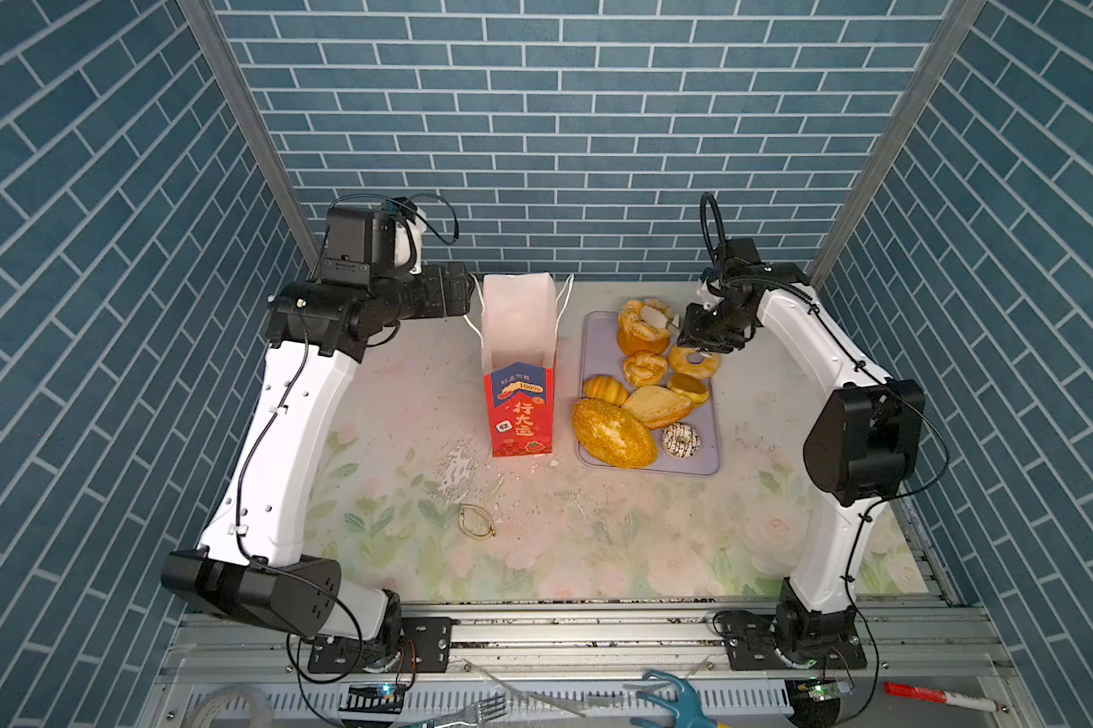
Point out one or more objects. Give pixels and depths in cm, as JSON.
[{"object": "red paper gift bag", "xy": [519, 307], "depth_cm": 93.0}, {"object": "small shell shaped bread", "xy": [641, 367], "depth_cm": 103.4}, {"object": "small orange bun", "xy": [688, 385], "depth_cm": 98.7}, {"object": "large seeded oval bread", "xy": [605, 430], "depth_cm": 90.7}, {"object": "chocolate sprinkled donut", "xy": [679, 440], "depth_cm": 95.0}, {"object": "flat tan bread slice", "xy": [656, 407], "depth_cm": 97.2}]
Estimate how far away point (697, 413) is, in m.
0.986
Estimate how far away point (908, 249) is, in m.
0.955
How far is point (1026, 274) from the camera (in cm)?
70.8
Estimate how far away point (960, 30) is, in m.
0.823
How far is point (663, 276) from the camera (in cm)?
127.6
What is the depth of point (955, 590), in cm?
84.4
